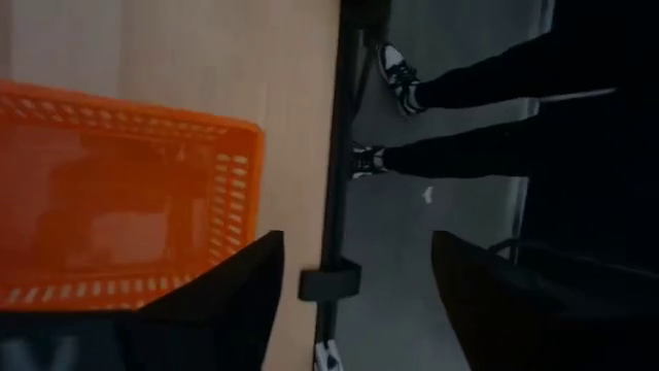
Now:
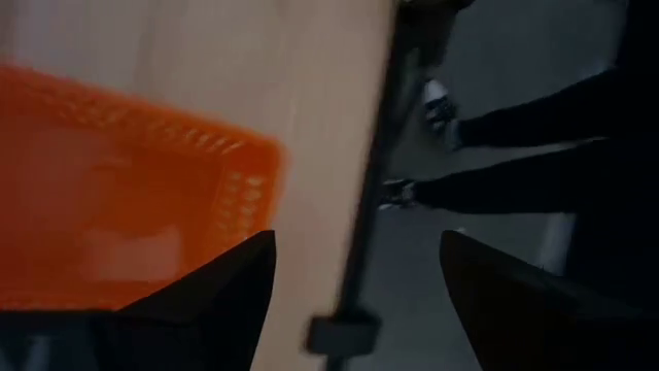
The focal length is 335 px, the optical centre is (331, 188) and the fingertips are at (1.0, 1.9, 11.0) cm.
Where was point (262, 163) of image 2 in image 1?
[244, 144]
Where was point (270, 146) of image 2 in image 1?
[250, 131]
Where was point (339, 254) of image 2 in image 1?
[318, 215]
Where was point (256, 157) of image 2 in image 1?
[239, 139]
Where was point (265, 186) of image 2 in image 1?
[250, 162]
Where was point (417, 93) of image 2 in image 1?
[366, 67]
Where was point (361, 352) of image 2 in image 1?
[348, 294]
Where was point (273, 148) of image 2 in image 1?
[253, 132]
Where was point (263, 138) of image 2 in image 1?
[244, 124]
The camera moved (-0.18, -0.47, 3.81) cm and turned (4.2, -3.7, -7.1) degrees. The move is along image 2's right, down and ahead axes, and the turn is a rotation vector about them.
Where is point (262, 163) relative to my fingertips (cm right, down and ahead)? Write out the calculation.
Match in image 1: (244, 144)
Lens distortion: small
With the camera's turn undone = (244, 144) rotated by (-4.2, 3.7, 7.1) degrees = (272, 160)
Parallax in x = 272 - 262 = 10 px
Pixels from centre = 272 - 331 = -59 px
Depth = (focal length × move right - pixels from centre × move ahead) / parallax = (335 × (-0.18) - (-59) × 3.81) / 10 = (-60.3 - (-224.79)) / 10 = 164.49 / 10 = 16.4 cm
Right of the camera = (x - centre x) × depth / focal length = (262 - 331) × 16.4 / 335 = -3.4 cm
Down from the camera = (y - centre y) × depth / focal length = (163 - 188) × 16.4 / 335 = -1.2 cm
Offset = (right, down, depth) - fingertips = (-3.4, -1.2, 16.4) - (1.0, 1.9, 11.0) = (-4.4, -3.1, 5.4) cm
If I closed now, would that point be between the fingertips? no
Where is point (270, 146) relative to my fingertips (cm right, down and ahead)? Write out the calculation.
Match in image 1: (250, 131)
Lens distortion: small
With the camera's turn undone = (250, 131) rotated by (-4.2, 3.7, 7.1) degrees = (279, 149)
Parallax in x = 279 - 270 = 9 px, too small to triangulate
Estimated depth ≈ 14.8 cm
Right of the camera = (x - centre x) × depth / focal length = (270 - 331) × 14.8 / 335 = -2.7 cm
Down from the camera = (y - centre y) × depth / focal length = (146 - 188) × 14.8 / 335 = -1.9 cm
Offset = (right, down, depth) - fingertips = (-2.7, -1.9, 14.8) - (1.0, 1.9, 11.0) = (-3.7, -3.8, 3.8) cm
If I closed now, would that point be between the fingertips? no
